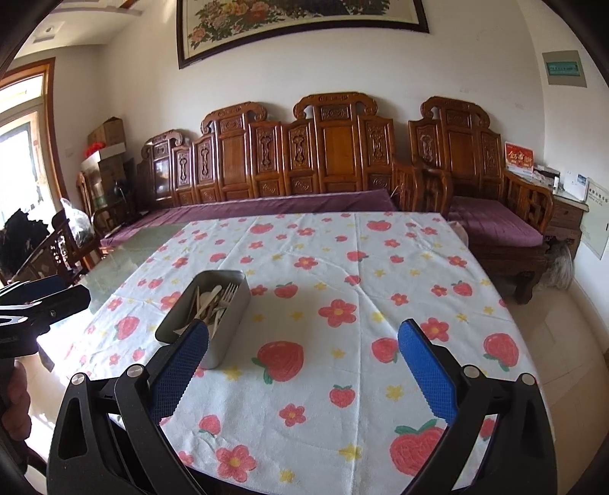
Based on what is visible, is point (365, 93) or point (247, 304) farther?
point (365, 93)

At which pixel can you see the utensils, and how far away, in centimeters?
[215, 301], 45.8 centimeters

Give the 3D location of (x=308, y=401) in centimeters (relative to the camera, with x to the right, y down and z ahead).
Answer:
(0.8, 19.9, 28.0)

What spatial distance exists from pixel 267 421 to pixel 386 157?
1.43m

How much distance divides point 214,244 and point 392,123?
1234mm

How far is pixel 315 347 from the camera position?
362 mm

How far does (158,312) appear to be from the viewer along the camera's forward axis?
1.514ft

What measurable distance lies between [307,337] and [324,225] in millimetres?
450

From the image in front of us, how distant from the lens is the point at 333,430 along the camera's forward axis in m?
0.24

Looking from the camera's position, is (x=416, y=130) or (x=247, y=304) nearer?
(x=247, y=304)

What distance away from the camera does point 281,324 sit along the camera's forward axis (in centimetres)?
41.4

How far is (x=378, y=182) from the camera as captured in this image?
1.34m

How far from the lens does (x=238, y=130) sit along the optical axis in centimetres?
140.1

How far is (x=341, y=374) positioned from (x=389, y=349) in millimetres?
89

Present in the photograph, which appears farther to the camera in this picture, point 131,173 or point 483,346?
point 131,173

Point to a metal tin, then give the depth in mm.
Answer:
(228, 328), 379 mm

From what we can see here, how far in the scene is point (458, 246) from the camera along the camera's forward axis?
558 mm

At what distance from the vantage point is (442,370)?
7.0 cm

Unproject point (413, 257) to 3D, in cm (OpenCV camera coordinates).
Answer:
(27.6, 0.2, 54.0)
